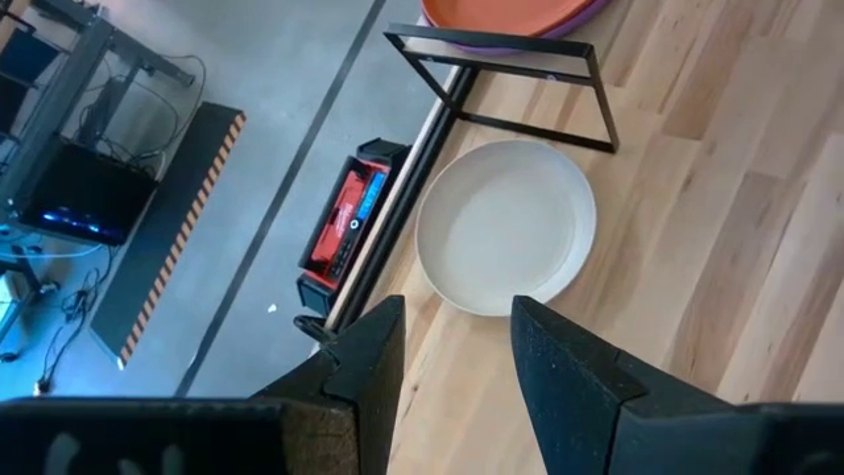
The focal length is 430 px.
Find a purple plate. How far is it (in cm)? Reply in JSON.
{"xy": [570, 25], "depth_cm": 35.8}
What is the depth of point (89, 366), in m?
2.402
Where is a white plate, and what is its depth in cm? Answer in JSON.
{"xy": [505, 222], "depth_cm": 48.6}
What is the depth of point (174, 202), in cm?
244.7
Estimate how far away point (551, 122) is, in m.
0.496
